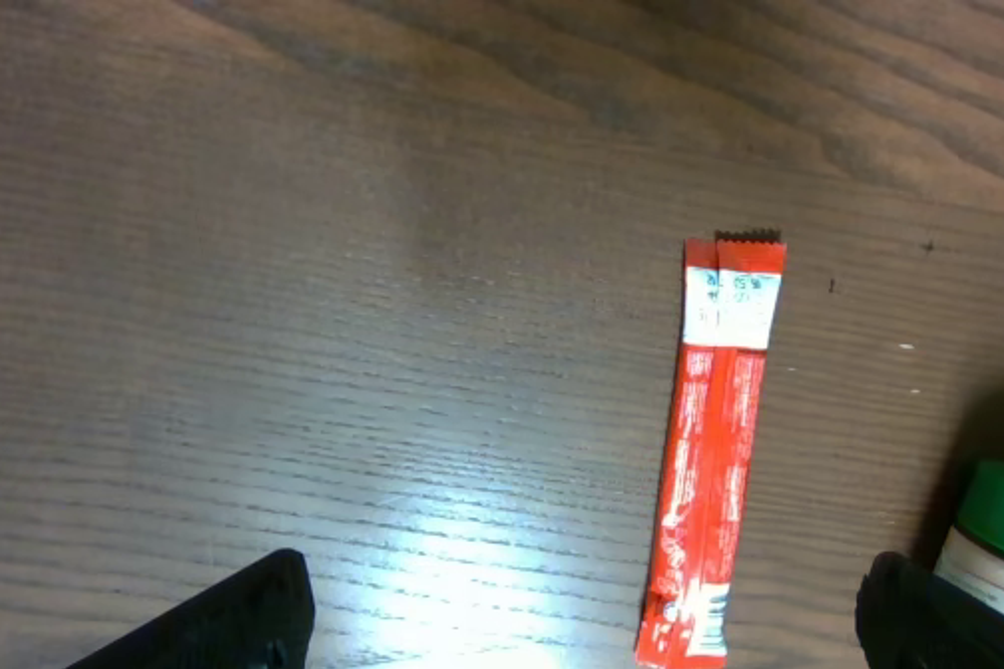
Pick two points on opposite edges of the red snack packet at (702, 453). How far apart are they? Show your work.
Real size ≈ 3.0 cm
Edges: (667, 449), (750, 459)
Size in pixels = sqrt((750 - 667)^2 + (459 - 449)^2) = 84 px
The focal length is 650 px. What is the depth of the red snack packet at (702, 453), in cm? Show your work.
Depth = focal length * real size / size in pixels = 650 * 3.0 / 84 = 23.2 cm
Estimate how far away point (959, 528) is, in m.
0.229
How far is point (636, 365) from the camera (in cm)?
21.9
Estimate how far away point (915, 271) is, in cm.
22.9
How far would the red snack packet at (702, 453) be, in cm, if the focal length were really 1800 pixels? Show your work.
Depth = focal length * real size / size in pixels = 1800 * 3.0 / 84 = 64.3 cm
